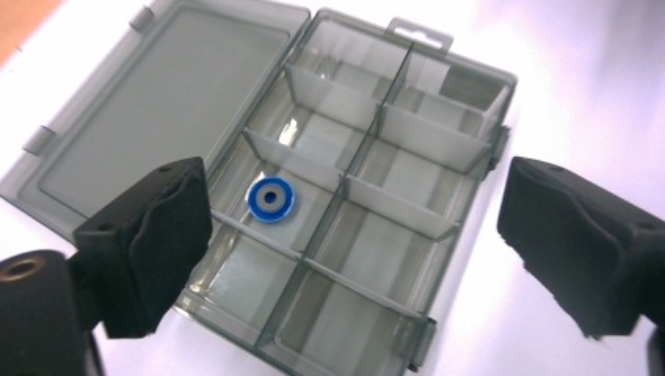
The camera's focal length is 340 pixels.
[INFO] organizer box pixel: (330,212)
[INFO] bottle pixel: No bottle in this image
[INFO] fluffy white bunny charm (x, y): Not in frame
